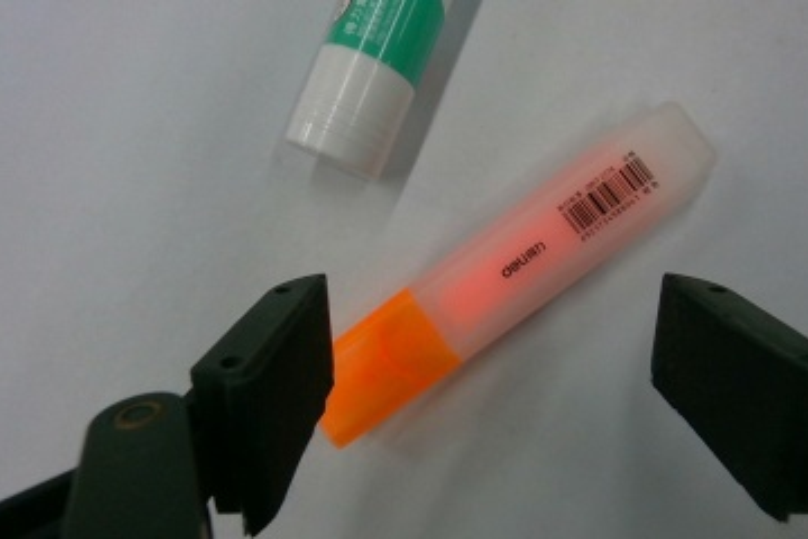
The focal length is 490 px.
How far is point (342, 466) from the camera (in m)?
0.138
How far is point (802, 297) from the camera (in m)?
0.126
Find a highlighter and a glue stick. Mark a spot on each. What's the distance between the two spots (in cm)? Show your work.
Highlighter: at (636, 174), depth ~ 11.7 cm
Glue stick: at (360, 90), depth ~ 11.5 cm
Gap across the image ~ 6.9 cm
Depth gap = 11.7 - 11.5 = 0.2 cm
Total distance = sqrt(gap across the image**2 + depth gap**2) = sqrt(6.9**2 + 0.2**2) = 6.9 cm
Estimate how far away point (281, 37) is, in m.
0.142
